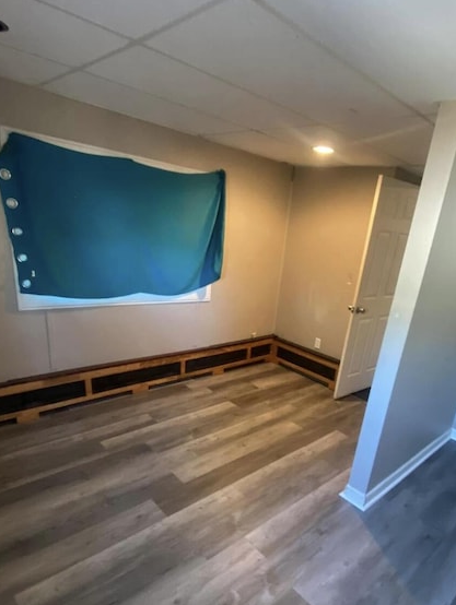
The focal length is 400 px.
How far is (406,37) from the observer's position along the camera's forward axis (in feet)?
4.49

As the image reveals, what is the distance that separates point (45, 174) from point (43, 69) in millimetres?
668

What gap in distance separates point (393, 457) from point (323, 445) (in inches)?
23.3

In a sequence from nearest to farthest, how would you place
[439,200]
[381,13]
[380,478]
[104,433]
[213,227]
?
1. [381,13]
2. [439,200]
3. [380,478]
4. [104,433]
5. [213,227]

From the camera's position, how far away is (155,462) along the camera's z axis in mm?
2488

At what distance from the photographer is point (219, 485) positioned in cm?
230

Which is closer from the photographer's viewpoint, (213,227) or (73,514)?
(73,514)

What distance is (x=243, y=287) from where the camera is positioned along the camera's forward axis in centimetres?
414

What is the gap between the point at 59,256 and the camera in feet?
9.41

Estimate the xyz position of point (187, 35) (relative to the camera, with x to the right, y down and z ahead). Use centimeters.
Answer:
(-14, -91, 159)

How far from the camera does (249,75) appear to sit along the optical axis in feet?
6.12

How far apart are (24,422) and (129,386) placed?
844 mm

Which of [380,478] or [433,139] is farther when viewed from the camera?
[380,478]

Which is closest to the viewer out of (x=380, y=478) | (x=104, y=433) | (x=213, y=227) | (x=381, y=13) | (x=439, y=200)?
(x=381, y=13)

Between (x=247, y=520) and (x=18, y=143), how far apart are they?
2565 millimetres

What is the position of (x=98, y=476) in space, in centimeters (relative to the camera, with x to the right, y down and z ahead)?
(-77, 105, 231)

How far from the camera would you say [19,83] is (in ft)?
8.60

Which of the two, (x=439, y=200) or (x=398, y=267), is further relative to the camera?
(x=398, y=267)

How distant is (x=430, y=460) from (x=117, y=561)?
2260 mm

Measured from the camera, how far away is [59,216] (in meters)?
2.84

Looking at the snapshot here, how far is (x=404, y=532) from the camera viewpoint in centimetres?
200

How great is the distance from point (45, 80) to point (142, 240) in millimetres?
1127

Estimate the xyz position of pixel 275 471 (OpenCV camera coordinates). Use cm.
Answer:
(31, 111, 247)
